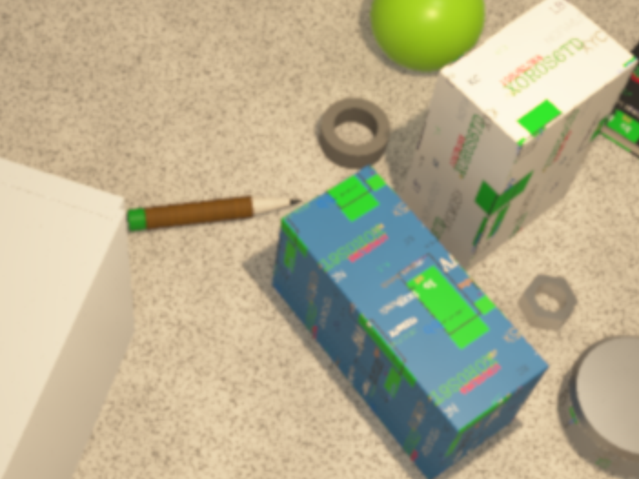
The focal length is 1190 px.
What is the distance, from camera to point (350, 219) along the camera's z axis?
72.8cm

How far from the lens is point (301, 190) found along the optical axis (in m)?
0.843

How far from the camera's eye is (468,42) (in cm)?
86.2

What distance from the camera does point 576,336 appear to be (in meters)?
0.809

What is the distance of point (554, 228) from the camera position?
84.8 centimetres

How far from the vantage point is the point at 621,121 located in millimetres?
883

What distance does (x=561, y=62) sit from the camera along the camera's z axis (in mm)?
715
